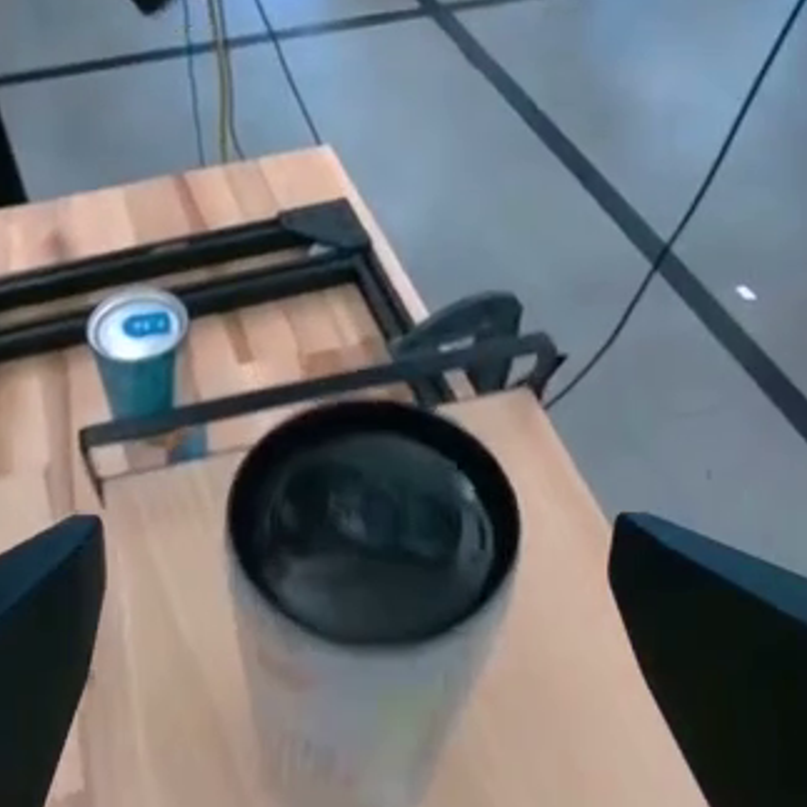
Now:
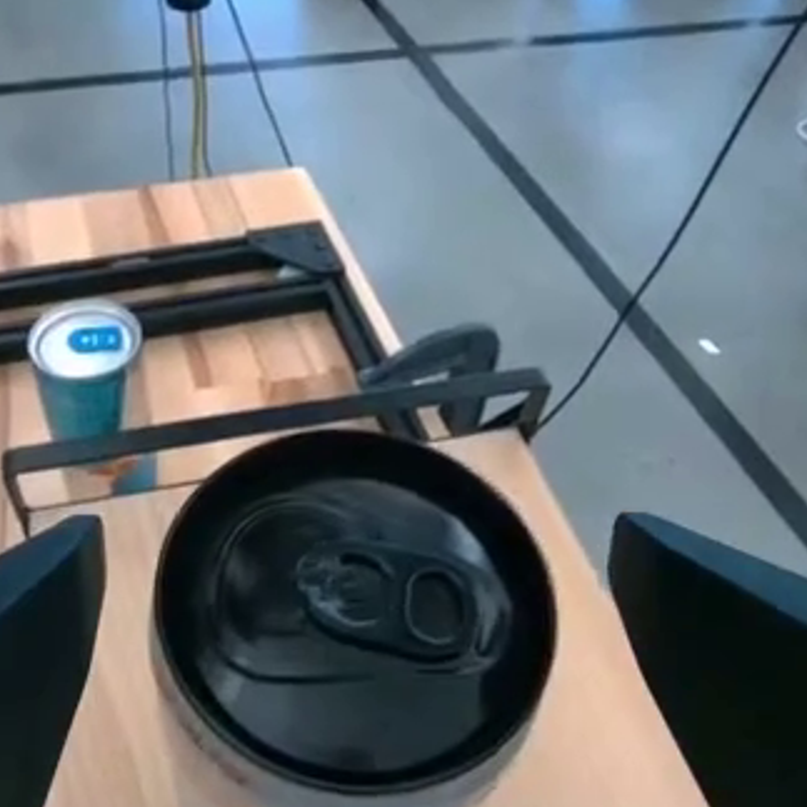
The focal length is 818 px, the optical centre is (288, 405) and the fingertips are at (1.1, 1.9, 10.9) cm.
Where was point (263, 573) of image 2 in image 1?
[305, 516]
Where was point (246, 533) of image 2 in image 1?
[289, 484]
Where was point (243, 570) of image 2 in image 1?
[290, 513]
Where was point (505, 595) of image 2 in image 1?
[489, 522]
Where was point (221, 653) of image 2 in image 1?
[281, 568]
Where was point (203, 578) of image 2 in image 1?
[265, 517]
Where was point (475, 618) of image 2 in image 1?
[470, 541]
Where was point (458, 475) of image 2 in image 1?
[458, 435]
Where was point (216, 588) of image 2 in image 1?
[270, 527]
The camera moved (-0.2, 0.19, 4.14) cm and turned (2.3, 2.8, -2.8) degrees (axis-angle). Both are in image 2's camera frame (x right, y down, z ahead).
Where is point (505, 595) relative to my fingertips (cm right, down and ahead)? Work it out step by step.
Match in image 1: (489, 522)
Lens distortion: small
Without the rotation = (489, 522) rotated by (-2.3, -2.8, 2.8) degrees = (442, 563)
Shift in x = 442 - 505 = -63 px
Pixels from centre = 442 - 288 = 154 px
Depth = (focal length × move right - pixels from centre × move ahead) / shift = (818 × (-0.2) - 154 × 4.14) / (-63) = (-163.6 - 637.56) / (-63) = -801.16 / (-63) = 12.7 cm
Right of the camera = (x - centre x) × depth / focal length = (505 - 288) × 12.7 / 818 = 3.4 cm
Down from the camera = (y - centre y) × depth / focal length = (595 - 405) × 12.7 / 818 = 2.9 cm
Offset = (right, down, depth) - fingertips = (3.4, 2.9, 12.7) - (1.1, 1.9, 10.9) = (2.3, 1.0, 1.8) cm
Would closing now pinch that exact spot? maybe
